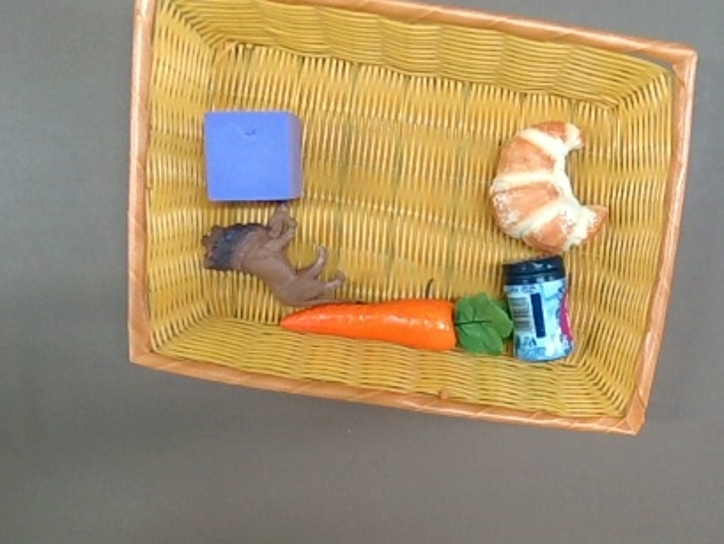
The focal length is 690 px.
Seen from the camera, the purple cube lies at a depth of 48.3 cm.
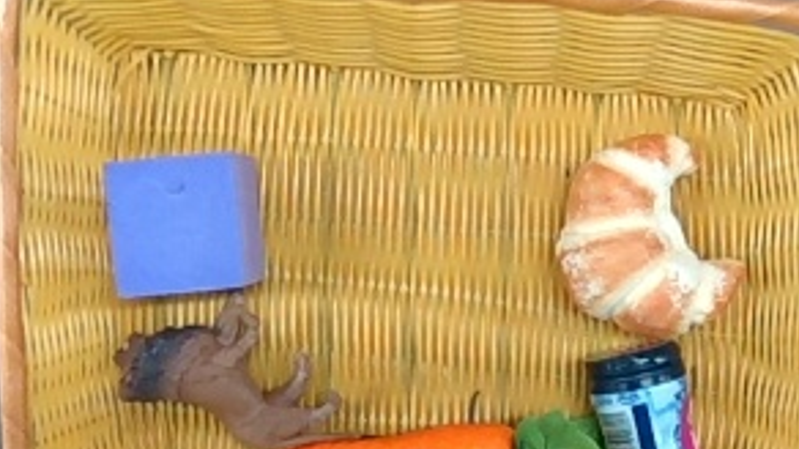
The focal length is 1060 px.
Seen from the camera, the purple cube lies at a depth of 48.0 cm.
